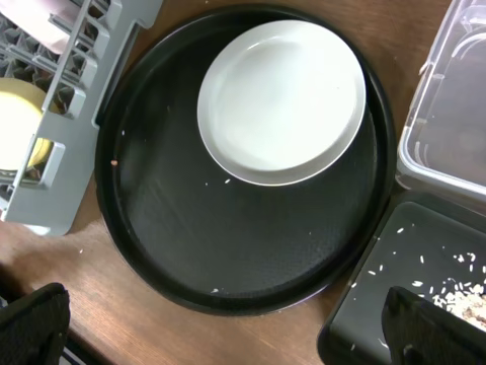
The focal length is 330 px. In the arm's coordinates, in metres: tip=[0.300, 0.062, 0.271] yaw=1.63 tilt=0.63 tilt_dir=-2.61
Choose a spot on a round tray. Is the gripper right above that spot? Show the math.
Round tray: pixel (237, 246)
Going straight down, the gripper lands at: (307, 244)
Gap right in the picture ≈ -0.079 m
Gap up in the picture ≈ -0.004 m
Picture right, in the arm's axes = (cos(yaw), sin(yaw)) = (cos(1.63), sin(1.63)) = (-0.059, 0.998)
Picture up, in the arm's axes = (-sin(yaw), cos(yaw)) = (-0.998, -0.059)
Move = gap right × picture right + gap up × picture up = -0.079 × (-0.059, 0.998) + (-0.004) × (-0.998, -0.059) = (0.009, -0.079) m
Target = tip + move = (0.300, 0.062) + (0.009, -0.079) = (0.309, -0.017) m
Length of the move = √(0.009² + (-0.079)²) = 0.080 m
Lined up (within 0.02 m)? 0.080 ≥ 0.02, so no
